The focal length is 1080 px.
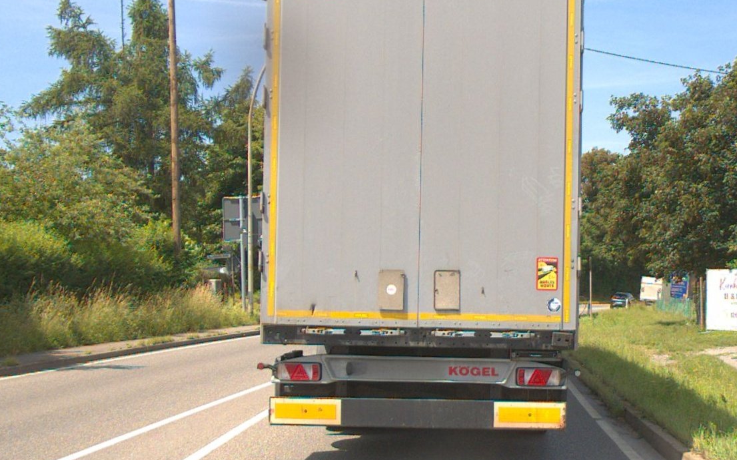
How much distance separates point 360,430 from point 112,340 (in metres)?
14.4

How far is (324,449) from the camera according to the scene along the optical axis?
371 inches

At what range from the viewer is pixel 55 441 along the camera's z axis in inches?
404

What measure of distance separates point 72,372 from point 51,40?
87.0 feet

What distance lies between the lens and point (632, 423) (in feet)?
38.7

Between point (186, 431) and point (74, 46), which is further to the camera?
point (74, 46)

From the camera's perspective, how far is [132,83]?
41.0m

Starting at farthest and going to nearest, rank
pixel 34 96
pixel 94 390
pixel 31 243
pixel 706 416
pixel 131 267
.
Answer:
pixel 34 96
pixel 131 267
pixel 31 243
pixel 94 390
pixel 706 416

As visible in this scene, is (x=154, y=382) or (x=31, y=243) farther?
(x=31, y=243)

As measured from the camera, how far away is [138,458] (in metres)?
9.32

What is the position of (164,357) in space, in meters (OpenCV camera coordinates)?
(-3.99, 2.40, 21.58)

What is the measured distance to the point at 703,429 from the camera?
355 inches

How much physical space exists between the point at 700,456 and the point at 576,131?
275 centimetres

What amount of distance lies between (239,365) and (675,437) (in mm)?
11663

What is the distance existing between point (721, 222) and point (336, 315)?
2854cm

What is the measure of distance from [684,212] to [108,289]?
18258mm

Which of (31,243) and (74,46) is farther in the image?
(74,46)

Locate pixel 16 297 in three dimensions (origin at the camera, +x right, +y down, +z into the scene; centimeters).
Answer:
(-718, 134, 2272)

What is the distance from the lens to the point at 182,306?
29.3m

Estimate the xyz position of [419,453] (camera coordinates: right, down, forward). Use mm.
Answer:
(461, 1925, 9676)

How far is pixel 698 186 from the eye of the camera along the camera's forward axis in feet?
112

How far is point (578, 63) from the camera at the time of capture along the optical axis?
27.7ft

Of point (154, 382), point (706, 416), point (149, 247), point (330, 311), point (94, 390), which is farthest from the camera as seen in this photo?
point (149, 247)
